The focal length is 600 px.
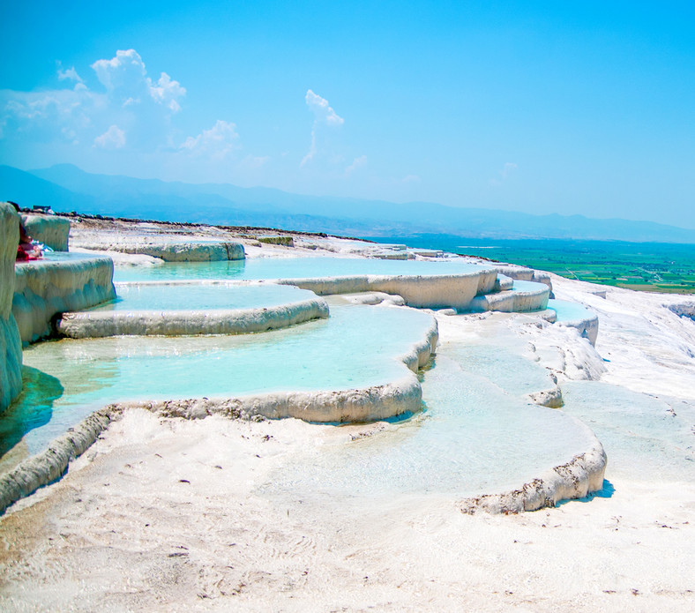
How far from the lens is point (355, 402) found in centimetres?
385

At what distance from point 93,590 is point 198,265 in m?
8.42

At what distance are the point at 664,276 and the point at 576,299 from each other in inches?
1512

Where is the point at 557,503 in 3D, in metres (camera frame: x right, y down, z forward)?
(1.10, 1.02, 3.13)

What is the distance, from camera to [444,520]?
8.62 feet

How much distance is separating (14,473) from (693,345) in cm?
1550

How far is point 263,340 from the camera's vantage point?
5.39m

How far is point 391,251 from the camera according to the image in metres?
13.8

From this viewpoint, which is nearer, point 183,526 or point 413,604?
point 413,604

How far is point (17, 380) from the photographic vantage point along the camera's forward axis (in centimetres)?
350

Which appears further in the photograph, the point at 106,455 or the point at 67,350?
the point at 67,350

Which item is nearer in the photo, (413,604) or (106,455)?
(413,604)

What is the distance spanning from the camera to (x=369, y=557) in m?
2.31

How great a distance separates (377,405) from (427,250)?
13.3 meters

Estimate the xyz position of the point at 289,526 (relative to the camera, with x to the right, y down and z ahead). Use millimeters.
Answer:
(-241, 917, 2512)

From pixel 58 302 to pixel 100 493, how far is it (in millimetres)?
3217

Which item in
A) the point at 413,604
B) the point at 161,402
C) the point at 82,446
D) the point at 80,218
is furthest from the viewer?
the point at 80,218

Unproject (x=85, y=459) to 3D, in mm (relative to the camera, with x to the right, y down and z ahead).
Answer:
(-1283, 746, 2941)

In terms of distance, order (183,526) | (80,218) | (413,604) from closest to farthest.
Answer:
1. (413,604)
2. (183,526)
3. (80,218)

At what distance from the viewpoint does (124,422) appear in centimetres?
337

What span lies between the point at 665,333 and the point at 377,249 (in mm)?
6562

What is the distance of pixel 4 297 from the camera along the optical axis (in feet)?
11.5

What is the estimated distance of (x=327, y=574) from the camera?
219 cm
